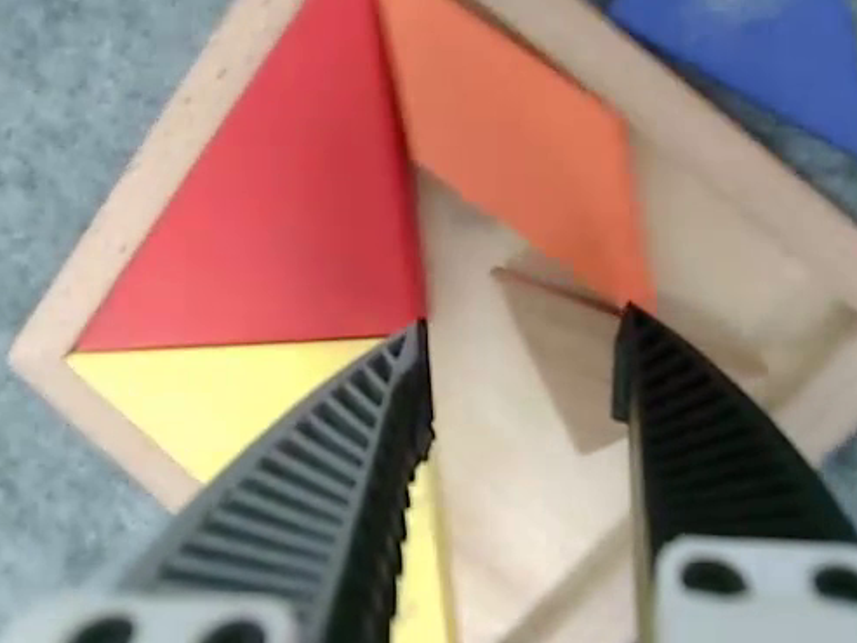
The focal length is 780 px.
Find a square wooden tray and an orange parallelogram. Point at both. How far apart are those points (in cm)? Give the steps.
Square wooden tray: pixel (207, 98), depth ≈ 13.5 cm
Orange parallelogram: pixel (518, 124), depth ≈ 12.6 cm
Gap across the image ≈ 5.4 cm
Depth gap = 13.5 - 12.6 = 0.9 cm
Distance = sqrt(gap across the image^2 + depth gap^2) = sqrt(5.4^2 + 0.9^2) = 5.5 cm
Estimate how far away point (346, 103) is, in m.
0.13
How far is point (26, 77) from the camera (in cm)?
14.9
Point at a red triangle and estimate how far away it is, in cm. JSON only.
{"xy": [292, 205], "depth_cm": 13.5}
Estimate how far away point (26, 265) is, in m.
0.16
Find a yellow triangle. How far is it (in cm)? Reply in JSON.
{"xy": [221, 393], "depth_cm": 14.4}
